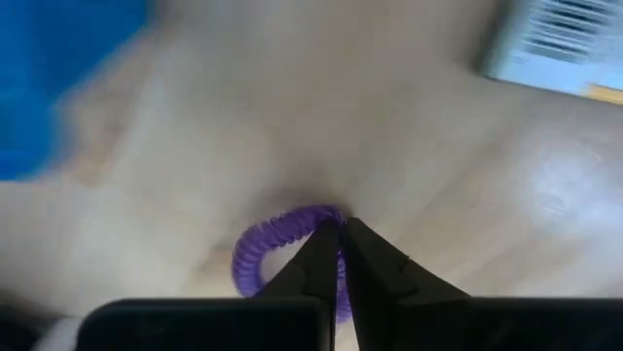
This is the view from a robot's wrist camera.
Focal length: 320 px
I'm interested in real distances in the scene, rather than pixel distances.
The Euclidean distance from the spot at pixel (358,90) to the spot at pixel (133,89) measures 6.4 cm.
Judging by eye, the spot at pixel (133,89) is 8.8 cm from the camera.
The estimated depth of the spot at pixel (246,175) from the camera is 10.2 cm.
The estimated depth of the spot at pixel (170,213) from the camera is 11.0 cm.
